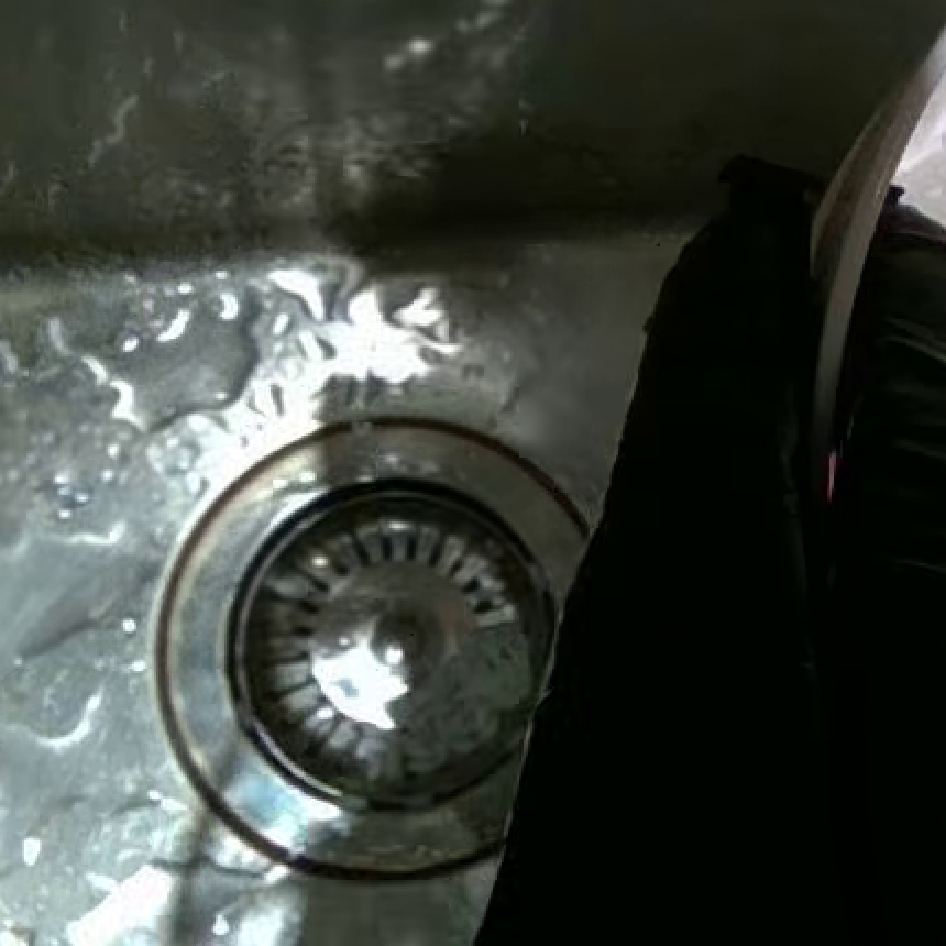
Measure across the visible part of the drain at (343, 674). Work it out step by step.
Actual size ≈ 11.7 cm
Opposite edges: (292, 862), (414, 423)
Apparent size = √((414 − 292)² + (862 − 423)²) = 456 px
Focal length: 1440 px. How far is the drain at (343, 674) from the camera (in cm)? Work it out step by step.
Depth = focal length × actual size / apparent size = 1440 × 11.7 / 456 = 36.9 cm
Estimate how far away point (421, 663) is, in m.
0.38
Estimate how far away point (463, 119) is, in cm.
32.7
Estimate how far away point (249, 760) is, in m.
0.37
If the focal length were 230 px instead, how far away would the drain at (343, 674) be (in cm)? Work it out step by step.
Depth = focal length × actual size / apparent size = 230 × 11.7 / 456 = 5.9 cm
